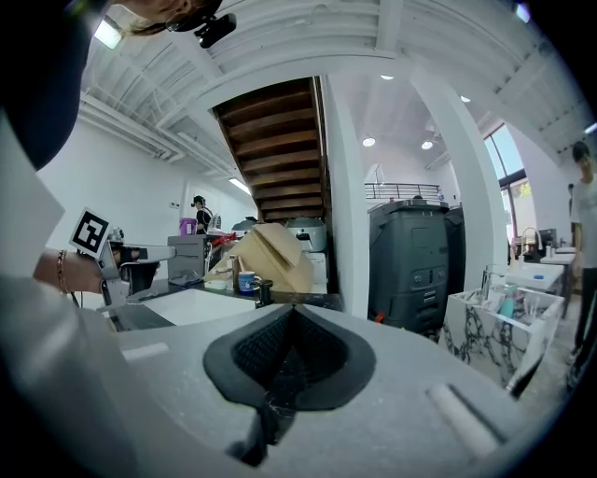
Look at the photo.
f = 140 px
### How far away does the point at 390,238 sit from the point where this was shot? Roughly is fine. Spell it out.
Eight hundred five millimetres.

### is the point at 292,290 nearer to camera compared to the point at 184,161
Write 1 for yes and 0 for no.
1

### what depth is the point at 194,252 at
Roughly is fine. Spell it out.
Eight hundred ninety-four millimetres.

